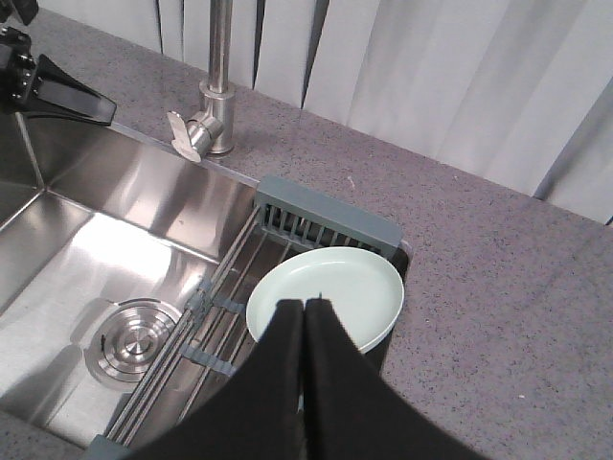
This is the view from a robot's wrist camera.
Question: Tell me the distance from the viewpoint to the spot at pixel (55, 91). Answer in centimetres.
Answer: 40.3 centimetres

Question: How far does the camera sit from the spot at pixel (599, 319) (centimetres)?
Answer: 56.2 centimetres

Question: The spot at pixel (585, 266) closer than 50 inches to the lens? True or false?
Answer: True

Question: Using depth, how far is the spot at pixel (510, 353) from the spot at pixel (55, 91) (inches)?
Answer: 20.1 inches

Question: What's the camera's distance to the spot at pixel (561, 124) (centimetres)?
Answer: 59.4 centimetres

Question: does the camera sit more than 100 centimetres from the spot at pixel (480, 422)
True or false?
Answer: False

